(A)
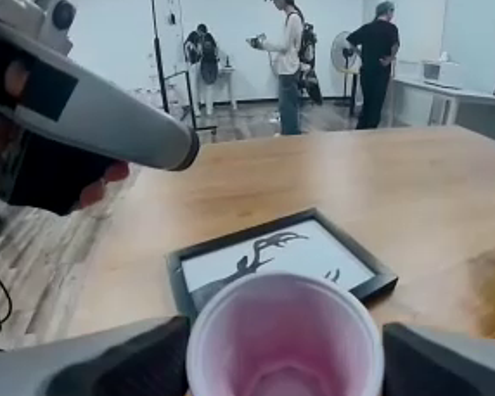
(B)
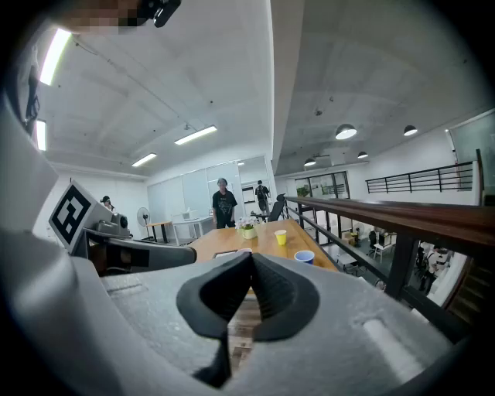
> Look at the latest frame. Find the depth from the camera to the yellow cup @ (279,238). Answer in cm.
70 centimetres
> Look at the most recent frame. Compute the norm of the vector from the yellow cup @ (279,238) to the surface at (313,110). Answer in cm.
370 centimetres
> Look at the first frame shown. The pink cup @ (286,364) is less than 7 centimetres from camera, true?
No
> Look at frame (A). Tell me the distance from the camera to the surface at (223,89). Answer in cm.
468 centimetres
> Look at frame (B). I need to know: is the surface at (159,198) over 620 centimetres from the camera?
No
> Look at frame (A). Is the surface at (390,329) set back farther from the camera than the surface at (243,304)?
No
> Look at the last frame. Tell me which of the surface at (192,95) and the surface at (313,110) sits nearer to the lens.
The surface at (192,95)
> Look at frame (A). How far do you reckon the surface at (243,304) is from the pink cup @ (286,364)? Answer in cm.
4 centimetres
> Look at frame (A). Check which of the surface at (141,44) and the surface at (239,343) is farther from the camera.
The surface at (141,44)
